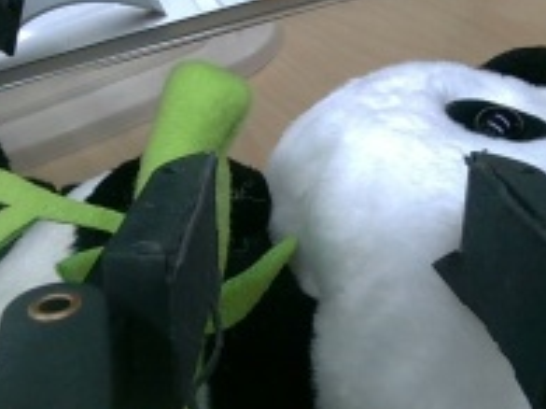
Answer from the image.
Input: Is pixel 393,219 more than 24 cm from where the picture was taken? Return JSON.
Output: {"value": false}
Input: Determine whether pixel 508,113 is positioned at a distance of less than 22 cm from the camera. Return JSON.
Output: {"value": true}
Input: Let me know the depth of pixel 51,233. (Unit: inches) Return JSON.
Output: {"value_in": 4.3}
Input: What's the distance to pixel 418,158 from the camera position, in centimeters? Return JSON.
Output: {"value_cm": 11.9}
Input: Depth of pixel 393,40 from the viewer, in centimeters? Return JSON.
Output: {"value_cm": 17.8}
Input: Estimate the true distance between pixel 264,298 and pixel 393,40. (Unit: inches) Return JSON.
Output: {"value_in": 3.6}
